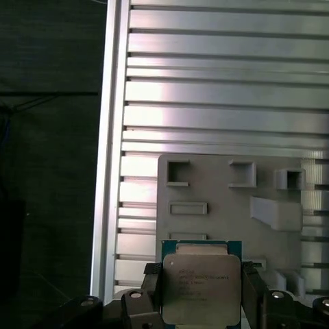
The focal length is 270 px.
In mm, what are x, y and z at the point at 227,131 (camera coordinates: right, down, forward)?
(99, -52, 418)

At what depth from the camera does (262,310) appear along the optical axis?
0.347ft

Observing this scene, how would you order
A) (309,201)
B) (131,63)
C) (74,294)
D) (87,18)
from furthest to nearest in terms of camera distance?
(87,18), (74,294), (131,63), (309,201)

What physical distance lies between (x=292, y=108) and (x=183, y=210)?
233 mm

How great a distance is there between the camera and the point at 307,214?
1.304ft

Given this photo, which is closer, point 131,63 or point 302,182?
point 302,182

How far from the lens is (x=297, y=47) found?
1.361 feet

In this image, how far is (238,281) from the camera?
14.4 cm

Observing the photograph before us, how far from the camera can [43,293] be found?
1.270m

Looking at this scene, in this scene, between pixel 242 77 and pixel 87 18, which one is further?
pixel 87 18

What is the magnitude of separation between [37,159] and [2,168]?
174 millimetres

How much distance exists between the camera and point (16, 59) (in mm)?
1391

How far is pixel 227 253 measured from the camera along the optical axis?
0.150 meters

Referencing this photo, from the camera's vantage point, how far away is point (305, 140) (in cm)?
40.5

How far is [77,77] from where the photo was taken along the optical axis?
1350mm

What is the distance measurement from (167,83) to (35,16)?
131.1 centimetres

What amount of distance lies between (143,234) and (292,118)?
292mm

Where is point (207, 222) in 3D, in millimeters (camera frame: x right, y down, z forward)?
(64, 87, 403)

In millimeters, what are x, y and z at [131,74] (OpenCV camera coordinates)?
(-51, -143, 438)

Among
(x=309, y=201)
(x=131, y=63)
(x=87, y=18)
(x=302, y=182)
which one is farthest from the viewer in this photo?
(x=87, y=18)

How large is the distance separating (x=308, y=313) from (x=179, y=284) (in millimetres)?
66

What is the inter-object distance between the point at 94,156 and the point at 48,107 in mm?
333

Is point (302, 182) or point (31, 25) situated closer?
point (302, 182)
